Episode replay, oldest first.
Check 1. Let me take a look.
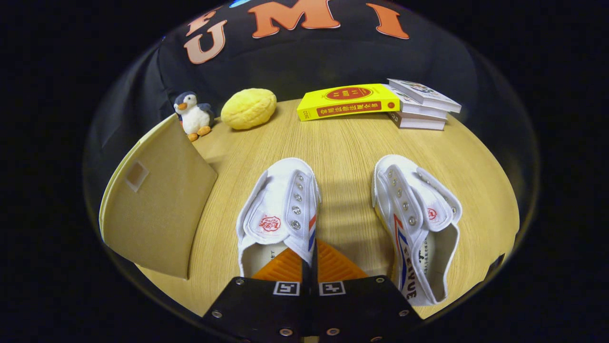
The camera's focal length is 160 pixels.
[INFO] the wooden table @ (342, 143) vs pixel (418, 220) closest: pixel (418, 220)
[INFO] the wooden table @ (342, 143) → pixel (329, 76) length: 45 cm
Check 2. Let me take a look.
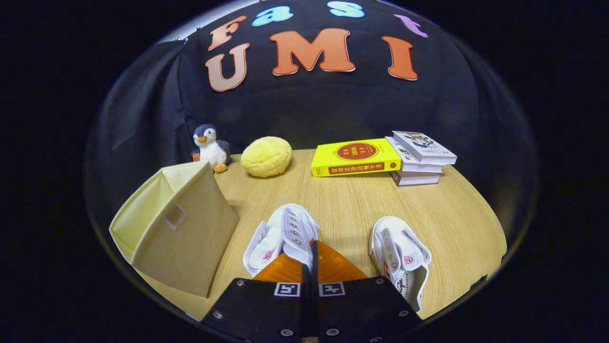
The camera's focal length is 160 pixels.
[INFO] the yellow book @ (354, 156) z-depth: 46 cm
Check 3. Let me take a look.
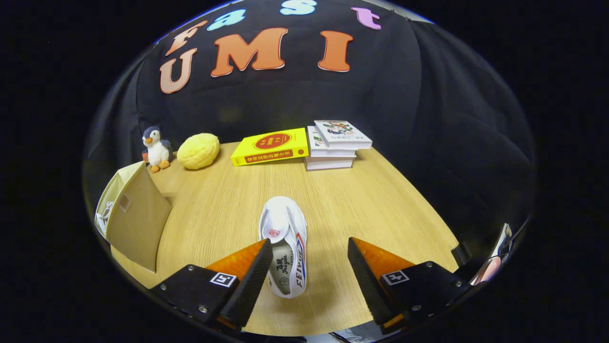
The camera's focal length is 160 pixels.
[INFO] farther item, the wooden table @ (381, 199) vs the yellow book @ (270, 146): the yellow book
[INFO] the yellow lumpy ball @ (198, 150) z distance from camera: 44 cm
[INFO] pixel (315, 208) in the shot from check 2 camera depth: 37 cm
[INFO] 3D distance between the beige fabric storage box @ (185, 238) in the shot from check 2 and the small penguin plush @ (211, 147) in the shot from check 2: 48 cm
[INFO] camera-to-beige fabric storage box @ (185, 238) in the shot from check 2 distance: 16 cm
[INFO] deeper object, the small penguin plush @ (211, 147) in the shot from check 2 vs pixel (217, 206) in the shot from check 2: the small penguin plush @ (211, 147) in the shot from check 2
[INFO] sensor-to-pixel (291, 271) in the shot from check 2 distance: 9 cm
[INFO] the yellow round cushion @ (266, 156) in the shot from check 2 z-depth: 45 cm
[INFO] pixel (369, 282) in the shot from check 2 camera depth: 6 cm
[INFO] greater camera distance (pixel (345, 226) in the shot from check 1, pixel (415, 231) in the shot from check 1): pixel (345, 226) in the shot from check 1
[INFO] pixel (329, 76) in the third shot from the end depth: 52 cm
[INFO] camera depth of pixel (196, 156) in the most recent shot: 44 cm
